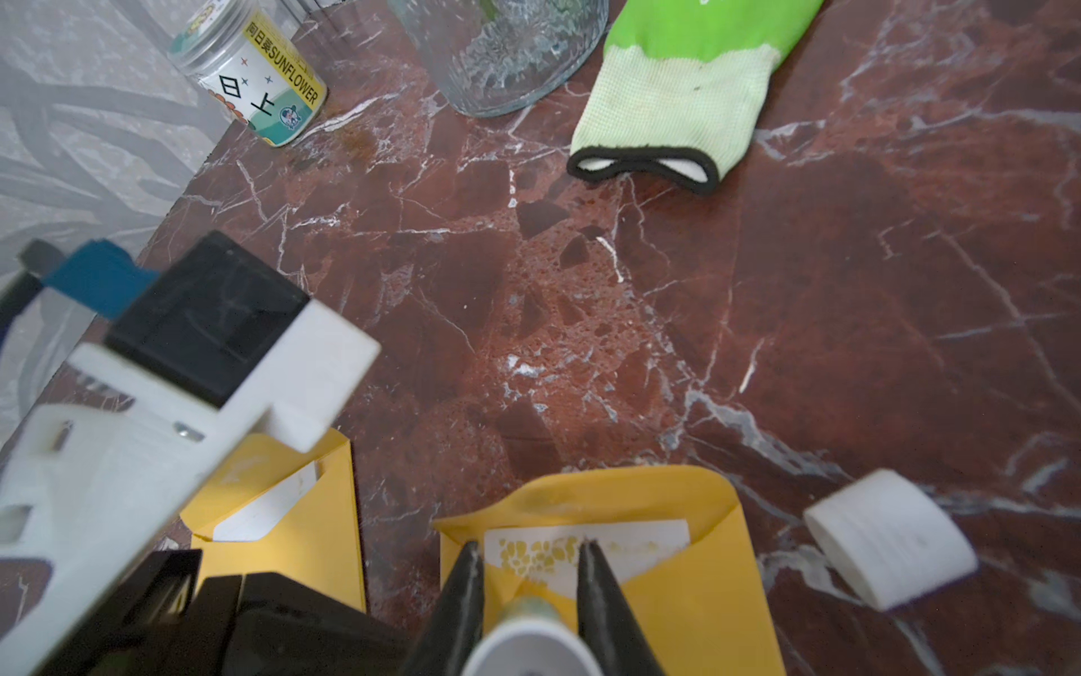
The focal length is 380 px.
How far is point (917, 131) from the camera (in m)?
0.143
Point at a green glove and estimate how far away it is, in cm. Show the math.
Pixel: (685, 88)
Edges: (603, 55), (760, 110)
Span in the image = sqrt((760 - 603)^2 + (110 - 55)^2) = 166 px
Real span ≈ 7.8 cm
Distance from the camera = focal length * real span / span in the image = 380 * 7.8 / 166 = 17.9 cm
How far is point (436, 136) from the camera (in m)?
0.269
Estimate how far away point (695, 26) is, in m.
0.190
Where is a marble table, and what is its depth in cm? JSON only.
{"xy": [820, 294], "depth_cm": 13.5}
